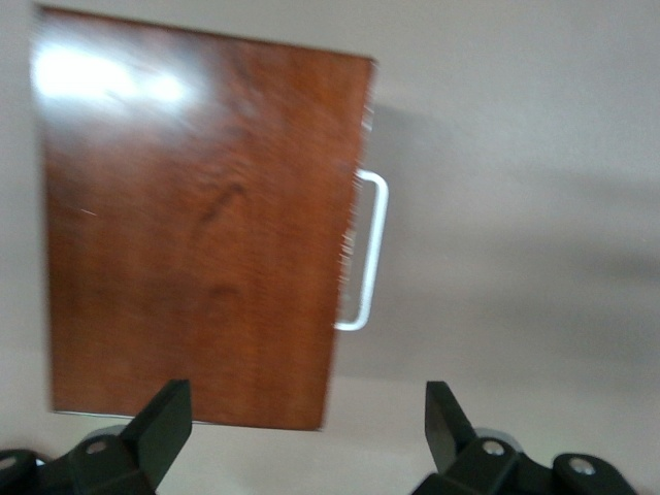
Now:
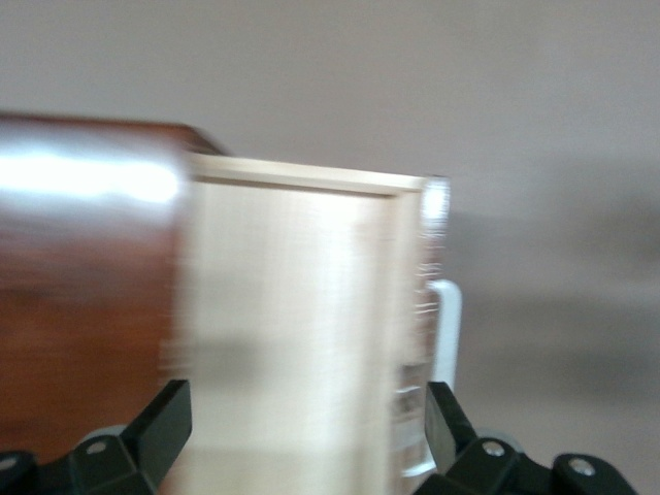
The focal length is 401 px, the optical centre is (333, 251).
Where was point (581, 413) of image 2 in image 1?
[583, 314]
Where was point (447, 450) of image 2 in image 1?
on the gripper
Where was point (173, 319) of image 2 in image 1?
[345, 214]
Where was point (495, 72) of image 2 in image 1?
[570, 18]
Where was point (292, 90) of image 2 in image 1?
[388, 17]
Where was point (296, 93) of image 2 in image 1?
[391, 20]
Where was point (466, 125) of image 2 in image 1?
[536, 66]
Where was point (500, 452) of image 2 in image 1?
on the gripper
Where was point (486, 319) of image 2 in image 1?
[524, 236]
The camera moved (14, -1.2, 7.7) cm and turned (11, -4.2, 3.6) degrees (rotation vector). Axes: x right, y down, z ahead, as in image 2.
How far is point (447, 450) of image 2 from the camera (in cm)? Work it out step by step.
In image 1: it moves with the camera, so can't triangulate
Depth ≈ 12.1 cm
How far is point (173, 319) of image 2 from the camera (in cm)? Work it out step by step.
In image 1: (345, 214)
Lens distortion: small
Without the rotation = (345, 214) rotated by (-11, 4.2, -3.6) degrees = (375, 290)
Shift in x = 375 - 173 = 202 px
Pixels from centre = 375 - 333 = 42 px
Depth = (focal length * move right - pixels from centre * move ahead) / shift = (401 * 14 - 42 * 7.7) / 202 = (5614 - 323.4) / 202 = 5290.6 / 202 = 26.2 cm
